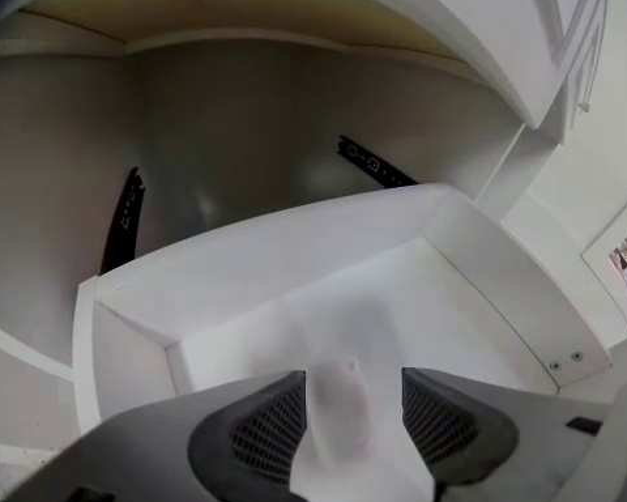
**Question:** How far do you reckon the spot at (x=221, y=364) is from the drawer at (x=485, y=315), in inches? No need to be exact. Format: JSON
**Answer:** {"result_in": 11}

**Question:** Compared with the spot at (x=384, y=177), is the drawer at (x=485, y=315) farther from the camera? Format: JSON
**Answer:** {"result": false}

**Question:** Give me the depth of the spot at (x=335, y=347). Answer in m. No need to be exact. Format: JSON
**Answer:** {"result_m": 0.16}

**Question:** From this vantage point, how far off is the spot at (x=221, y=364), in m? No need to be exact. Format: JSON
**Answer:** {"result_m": 0.15}

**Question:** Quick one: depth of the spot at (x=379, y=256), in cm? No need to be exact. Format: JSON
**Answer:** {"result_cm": 22}

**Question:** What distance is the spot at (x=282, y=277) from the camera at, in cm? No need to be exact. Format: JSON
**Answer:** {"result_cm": 18}

